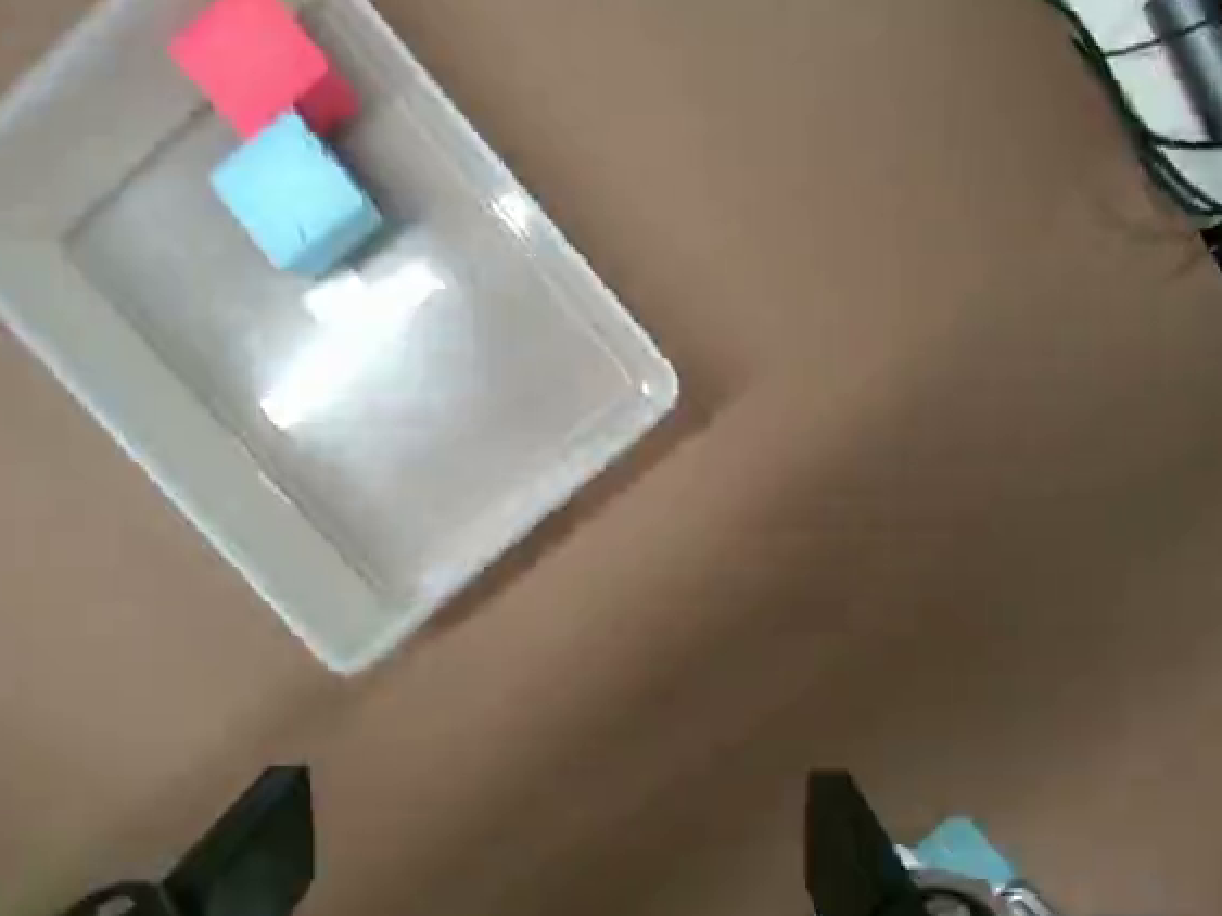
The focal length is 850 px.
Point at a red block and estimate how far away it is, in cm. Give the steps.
Position in the image: (246, 53)
Edge pixels: (218, 112), (308, 36)
Span in pixels = √((308 - 218)² + (112 - 36)²) = 118 px
Real span ≈ 6.1 cm
Distance from the camera = focal length · real span / span in pixels = 850 · 6.1 / 118 = 43.9 cm
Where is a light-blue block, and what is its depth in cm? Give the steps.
Position in the image: (294, 198)
Edge pixels: (252, 237), (339, 164)
Span in pixels = √((339 - 252)² + (237 - 164)²) = 114 px
Real span ≈ 6.1 cm
Distance from the camera = focal length · real span / span in pixels = 850 · 6.1 / 114 = 45.5 cm
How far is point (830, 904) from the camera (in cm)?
12.2
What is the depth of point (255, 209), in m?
0.45
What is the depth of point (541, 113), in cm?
50.1
